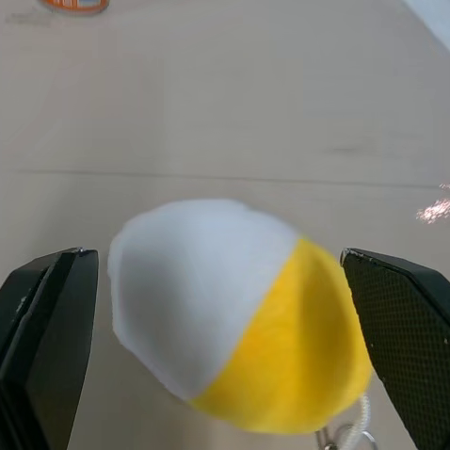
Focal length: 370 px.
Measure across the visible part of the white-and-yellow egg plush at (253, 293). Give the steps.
Physical size ≈ 6.0 cm
Edges: (182, 398), (296, 231)
Size in pixels = √((296 - 182)² + (398 - 231)²) = 202 px
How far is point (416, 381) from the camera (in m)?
0.07
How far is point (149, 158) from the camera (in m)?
0.19
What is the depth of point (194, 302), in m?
0.10
